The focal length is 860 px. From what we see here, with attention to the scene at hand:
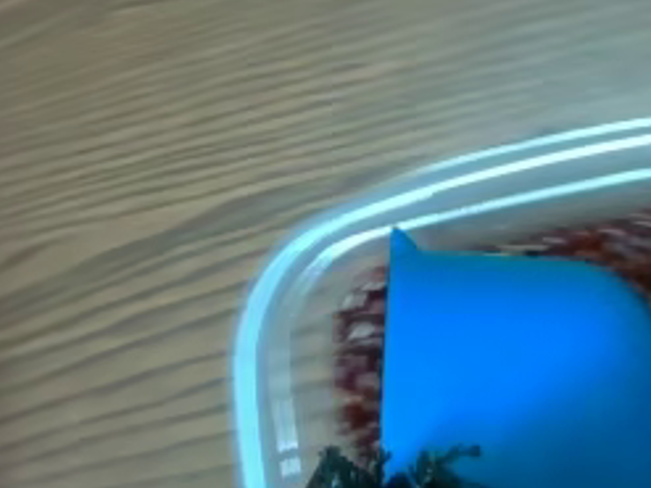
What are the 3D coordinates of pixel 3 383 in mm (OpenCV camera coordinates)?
(-116, 50, 327)

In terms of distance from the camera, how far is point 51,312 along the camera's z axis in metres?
0.32

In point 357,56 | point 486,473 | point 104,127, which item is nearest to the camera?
point 486,473

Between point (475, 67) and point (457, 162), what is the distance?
32 mm

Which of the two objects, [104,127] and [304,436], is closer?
[304,436]

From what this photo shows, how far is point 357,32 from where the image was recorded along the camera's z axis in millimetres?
290

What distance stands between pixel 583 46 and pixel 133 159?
0.539 feet

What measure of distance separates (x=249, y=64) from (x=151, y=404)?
0.12 m

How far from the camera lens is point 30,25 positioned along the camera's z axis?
1.125 ft

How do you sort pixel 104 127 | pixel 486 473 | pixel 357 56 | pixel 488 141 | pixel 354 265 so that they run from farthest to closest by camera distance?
pixel 104 127 → pixel 357 56 → pixel 488 141 → pixel 354 265 → pixel 486 473

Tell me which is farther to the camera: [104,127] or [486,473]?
[104,127]

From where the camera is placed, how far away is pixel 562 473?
11.8cm

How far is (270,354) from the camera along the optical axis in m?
0.21

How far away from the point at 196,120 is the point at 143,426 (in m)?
0.11

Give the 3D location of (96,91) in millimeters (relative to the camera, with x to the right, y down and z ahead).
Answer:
(-85, -58, 327)

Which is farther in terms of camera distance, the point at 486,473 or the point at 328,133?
the point at 328,133

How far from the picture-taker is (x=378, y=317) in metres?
0.23

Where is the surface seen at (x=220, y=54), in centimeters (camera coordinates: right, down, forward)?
(-3.7, -6.8, 30.9)

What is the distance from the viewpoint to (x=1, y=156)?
0.34 m

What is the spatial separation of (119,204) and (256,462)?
141mm

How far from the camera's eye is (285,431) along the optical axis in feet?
0.69

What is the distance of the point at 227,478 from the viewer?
0.949 ft

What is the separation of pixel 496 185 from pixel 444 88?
85mm
